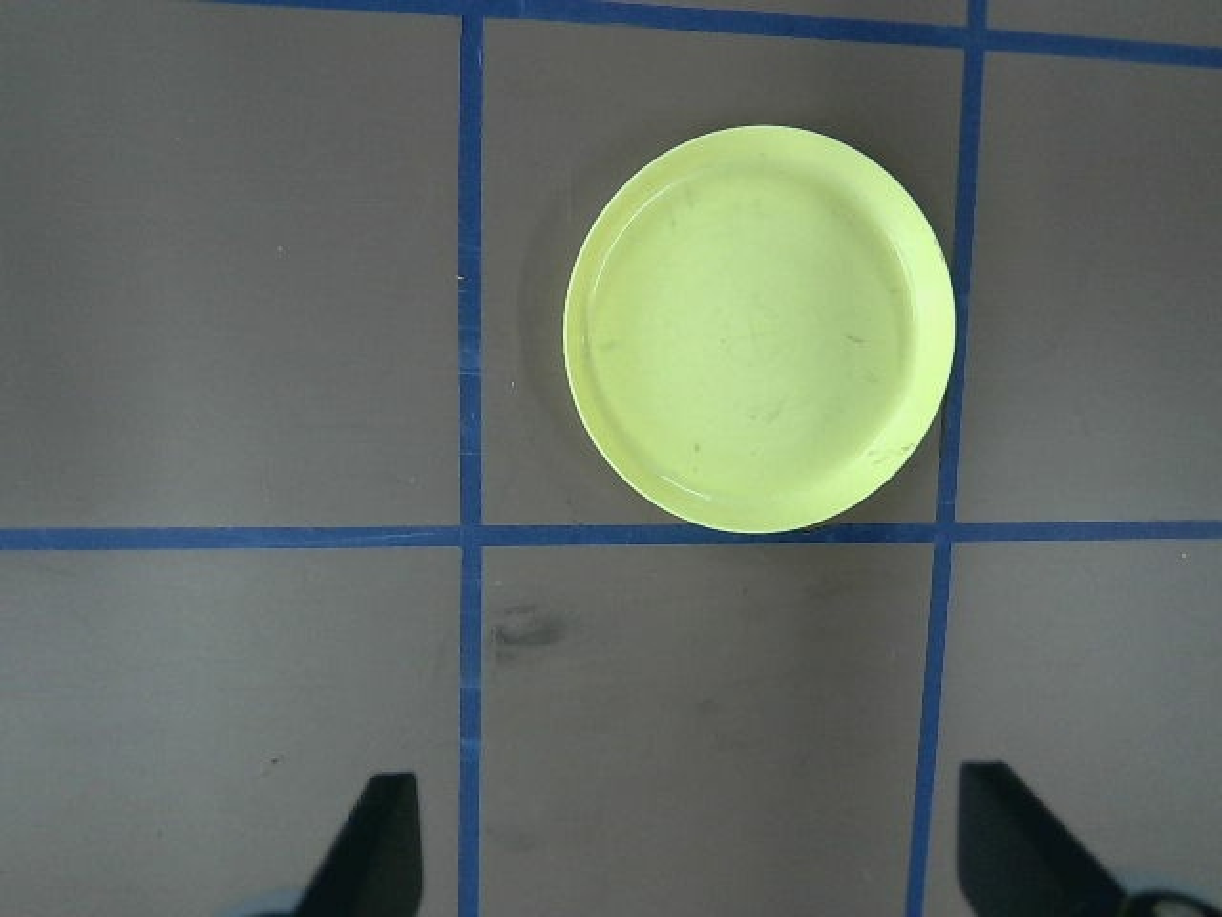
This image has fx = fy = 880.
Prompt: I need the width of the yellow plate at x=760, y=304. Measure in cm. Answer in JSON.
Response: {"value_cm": 18.6}

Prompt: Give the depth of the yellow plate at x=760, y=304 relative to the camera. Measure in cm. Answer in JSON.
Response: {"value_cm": 42.0}

